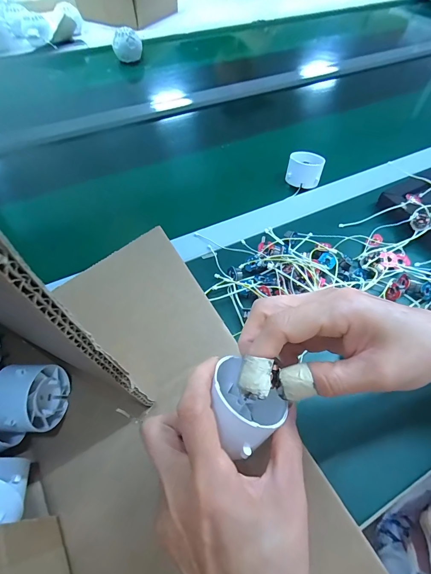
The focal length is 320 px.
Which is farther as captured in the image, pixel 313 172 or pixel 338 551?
pixel 313 172

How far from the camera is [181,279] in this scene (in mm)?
292

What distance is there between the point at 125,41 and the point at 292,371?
2.678 feet

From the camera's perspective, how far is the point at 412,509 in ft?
0.950

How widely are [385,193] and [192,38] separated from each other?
70.5cm

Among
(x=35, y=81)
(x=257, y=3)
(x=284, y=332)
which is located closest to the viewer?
(x=284, y=332)

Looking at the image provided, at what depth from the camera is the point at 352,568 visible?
0.601 feet

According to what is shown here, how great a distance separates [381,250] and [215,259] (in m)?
0.199

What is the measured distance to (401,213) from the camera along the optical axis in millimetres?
415

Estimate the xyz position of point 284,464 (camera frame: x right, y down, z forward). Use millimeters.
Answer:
(37, 96, 171)

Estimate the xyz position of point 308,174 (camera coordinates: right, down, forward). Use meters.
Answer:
(0.133, -0.161, 0.451)

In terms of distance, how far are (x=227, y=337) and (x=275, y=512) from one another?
0.424ft

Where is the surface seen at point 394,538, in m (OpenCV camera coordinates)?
(0.149, 0.210, 0.262)

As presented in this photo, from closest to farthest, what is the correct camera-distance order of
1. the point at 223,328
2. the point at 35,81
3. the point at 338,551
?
the point at 338,551 < the point at 223,328 < the point at 35,81

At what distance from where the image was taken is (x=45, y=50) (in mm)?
709

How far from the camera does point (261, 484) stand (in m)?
0.163

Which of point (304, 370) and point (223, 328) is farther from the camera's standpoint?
point (223, 328)

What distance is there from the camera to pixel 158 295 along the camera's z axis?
0.293 m

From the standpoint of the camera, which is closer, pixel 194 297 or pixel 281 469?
pixel 281 469

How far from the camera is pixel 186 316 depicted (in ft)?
0.914

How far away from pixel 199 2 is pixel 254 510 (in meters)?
1.578

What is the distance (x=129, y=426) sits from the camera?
24.5 cm

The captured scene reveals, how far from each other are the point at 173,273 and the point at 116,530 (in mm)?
200
